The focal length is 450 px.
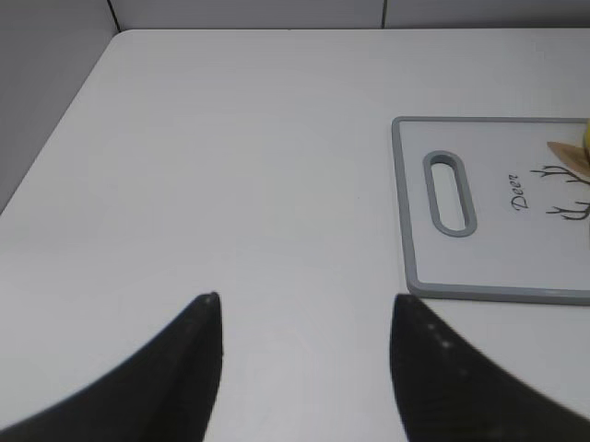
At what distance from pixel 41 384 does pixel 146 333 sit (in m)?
0.081

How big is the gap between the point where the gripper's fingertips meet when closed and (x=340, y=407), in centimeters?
23.4

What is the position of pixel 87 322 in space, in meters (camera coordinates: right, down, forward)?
(-0.173, 0.095, 0.375)

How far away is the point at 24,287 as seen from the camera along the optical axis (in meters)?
0.399

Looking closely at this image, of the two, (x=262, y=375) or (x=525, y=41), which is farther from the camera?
(x=525, y=41)

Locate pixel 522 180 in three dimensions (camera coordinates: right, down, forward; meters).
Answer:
(0.221, -0.027, 0.448)

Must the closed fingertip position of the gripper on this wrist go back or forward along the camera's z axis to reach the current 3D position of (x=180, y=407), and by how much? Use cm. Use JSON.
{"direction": "back", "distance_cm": 3.4}

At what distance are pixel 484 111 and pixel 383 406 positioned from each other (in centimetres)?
36.0

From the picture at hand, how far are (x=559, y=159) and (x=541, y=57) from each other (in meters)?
0.203

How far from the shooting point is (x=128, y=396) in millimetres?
73

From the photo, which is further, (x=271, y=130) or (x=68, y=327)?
(x=271, y=130)

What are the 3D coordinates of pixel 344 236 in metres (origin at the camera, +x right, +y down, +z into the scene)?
(0.044, 0.027, 0.421)

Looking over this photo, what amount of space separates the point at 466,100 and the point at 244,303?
35.9 centimetres

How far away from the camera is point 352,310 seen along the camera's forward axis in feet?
1.221

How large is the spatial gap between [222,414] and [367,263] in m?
0.169

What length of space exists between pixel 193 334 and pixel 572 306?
370 mm

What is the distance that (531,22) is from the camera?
647 millimetres

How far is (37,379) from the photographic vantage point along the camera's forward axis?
34.6cm

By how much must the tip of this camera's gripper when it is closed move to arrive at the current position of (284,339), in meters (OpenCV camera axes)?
(-0.013, 0.072, 0.238)

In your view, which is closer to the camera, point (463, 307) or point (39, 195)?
point (463, 307)

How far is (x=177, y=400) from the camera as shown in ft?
0.276

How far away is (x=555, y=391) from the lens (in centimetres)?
32.6

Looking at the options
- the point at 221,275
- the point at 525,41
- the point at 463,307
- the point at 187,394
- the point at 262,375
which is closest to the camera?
the point at 187,394

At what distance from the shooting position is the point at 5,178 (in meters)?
0.465

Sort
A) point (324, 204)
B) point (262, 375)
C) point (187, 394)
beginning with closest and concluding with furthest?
point (187, 394) → point (262, 375) → point (324, 204)

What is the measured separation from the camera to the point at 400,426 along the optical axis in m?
0.314

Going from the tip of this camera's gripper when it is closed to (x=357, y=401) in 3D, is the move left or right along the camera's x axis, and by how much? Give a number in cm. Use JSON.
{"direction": "right", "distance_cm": 4.1}
